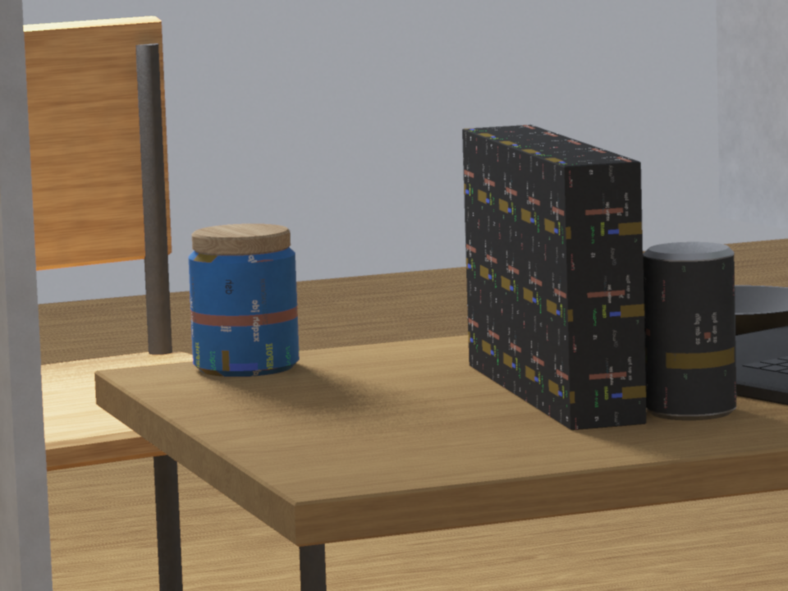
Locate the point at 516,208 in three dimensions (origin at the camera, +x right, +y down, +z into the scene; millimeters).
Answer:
(92, -65, 2360)

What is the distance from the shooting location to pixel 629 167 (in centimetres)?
224.8

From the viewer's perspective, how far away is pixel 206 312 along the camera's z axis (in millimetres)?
2509

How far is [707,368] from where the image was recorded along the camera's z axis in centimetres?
227.9

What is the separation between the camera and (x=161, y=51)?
3.638 m

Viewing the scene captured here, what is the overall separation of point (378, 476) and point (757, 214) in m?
5.707

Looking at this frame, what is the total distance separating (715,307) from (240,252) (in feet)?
1.368

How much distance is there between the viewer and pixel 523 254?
235.2 cm

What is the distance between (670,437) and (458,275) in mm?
4899

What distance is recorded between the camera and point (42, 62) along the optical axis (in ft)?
11.714

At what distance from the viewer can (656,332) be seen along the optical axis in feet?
7.500

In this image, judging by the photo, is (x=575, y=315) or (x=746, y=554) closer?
(x=575, y=315)

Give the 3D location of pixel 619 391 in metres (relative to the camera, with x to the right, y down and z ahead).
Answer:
(0.162, 0.069, 2.271)

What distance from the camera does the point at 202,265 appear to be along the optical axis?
2505 millimetres

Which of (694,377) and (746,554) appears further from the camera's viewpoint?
(746,554)

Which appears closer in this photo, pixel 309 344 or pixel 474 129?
pixel 474 129

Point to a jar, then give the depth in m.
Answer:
(243, 300), 2.497 m

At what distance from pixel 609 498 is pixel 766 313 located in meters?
0.494
